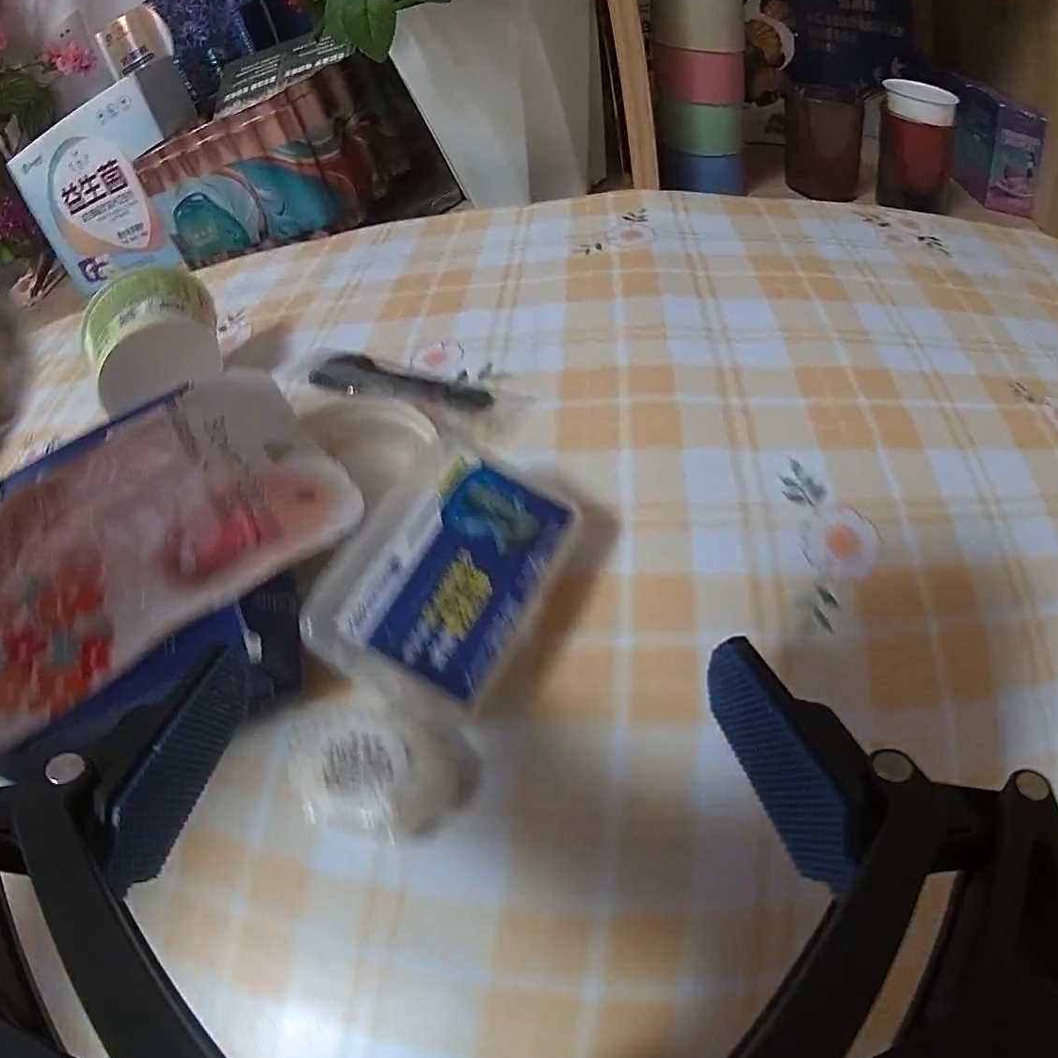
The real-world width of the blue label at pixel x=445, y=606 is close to 1.5 inches.
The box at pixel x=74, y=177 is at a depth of 18.8 inches.
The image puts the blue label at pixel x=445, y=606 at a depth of 5.9 inches.
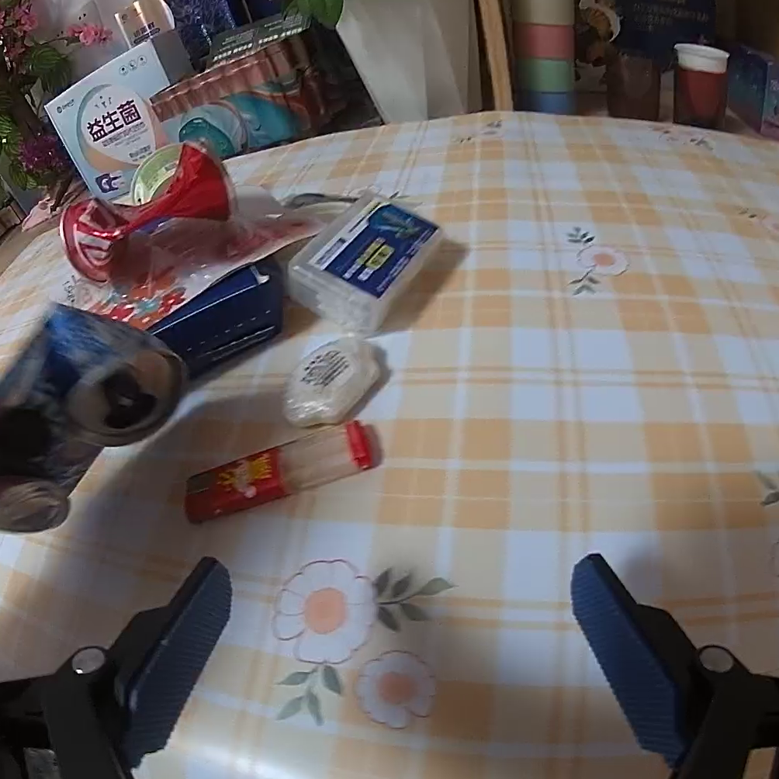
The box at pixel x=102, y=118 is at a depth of 20.4 inches.
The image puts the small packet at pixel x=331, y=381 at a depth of 8.3 inches.
